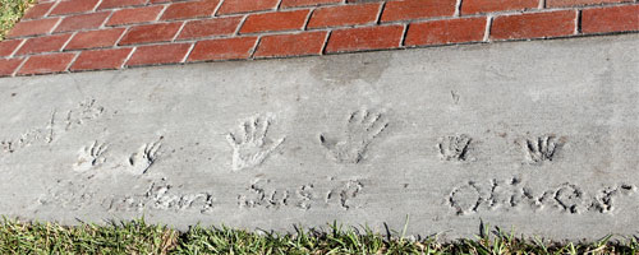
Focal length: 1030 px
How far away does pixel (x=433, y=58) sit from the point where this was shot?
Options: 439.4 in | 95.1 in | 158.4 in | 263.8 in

95.1 in

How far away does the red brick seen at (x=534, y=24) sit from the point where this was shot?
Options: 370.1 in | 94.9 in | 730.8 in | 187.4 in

94.9 in

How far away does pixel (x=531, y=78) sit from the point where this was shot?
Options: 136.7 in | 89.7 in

89.7 in

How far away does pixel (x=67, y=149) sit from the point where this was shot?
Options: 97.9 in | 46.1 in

97.9 in

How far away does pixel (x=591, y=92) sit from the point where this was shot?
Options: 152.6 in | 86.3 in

86.3 in

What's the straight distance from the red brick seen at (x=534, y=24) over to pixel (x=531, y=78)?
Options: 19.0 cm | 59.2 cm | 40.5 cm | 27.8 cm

19.0 cm

